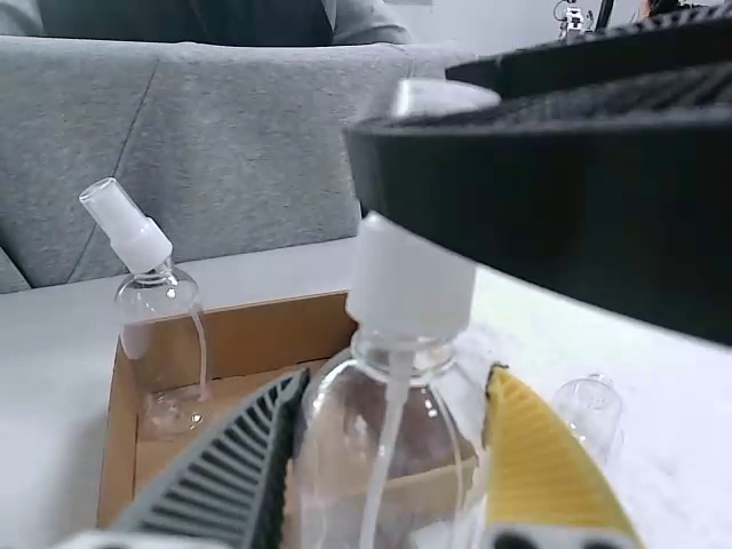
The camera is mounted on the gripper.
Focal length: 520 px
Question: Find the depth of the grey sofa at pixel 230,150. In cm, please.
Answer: Approximately 45.2 centimetres.

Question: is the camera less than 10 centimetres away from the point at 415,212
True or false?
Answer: True.

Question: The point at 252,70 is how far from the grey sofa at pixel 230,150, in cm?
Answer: Approximately 6.9 centimetres.

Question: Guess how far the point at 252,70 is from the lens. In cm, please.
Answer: Depth: 43.1 centimetres.

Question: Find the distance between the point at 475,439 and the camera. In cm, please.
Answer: Close to 10.5 centimetres.

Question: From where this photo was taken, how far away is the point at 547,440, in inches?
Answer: About 3.7 inches.

